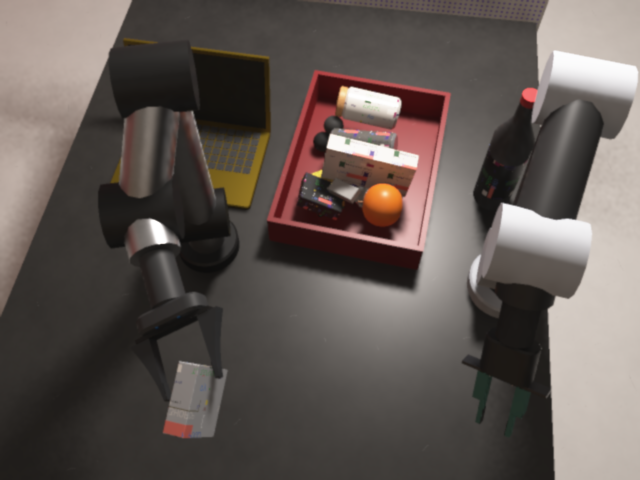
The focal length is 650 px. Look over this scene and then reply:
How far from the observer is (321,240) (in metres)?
1.259

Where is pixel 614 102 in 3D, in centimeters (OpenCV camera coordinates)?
(40.2, -18.8, 89.1)

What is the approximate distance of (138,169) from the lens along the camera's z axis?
0.864 meters

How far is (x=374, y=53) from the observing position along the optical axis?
1567mm

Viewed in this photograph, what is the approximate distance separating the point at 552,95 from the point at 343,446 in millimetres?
649

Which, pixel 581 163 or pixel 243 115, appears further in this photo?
pixel 243 115

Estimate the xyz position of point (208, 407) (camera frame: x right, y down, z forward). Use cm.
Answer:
(-14.0, 21.0, 81.8)

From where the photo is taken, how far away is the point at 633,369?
6.216 ft

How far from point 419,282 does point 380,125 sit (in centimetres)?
34.1

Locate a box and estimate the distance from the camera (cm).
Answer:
[318, 197], 128.1 cm

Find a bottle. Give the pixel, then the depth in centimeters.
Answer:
(506,156), 119.1 centimeters

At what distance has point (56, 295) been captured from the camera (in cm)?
124.5

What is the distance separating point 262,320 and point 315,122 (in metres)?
0.485

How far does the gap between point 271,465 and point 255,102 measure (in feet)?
2.388

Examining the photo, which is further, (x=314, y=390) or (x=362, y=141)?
(x=362, y=141)

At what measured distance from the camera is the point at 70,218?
133.3cm

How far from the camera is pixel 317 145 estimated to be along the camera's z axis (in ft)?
4.549

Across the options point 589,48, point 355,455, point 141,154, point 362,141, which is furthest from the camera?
point 589,48

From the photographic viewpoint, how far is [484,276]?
87.3 centimetres
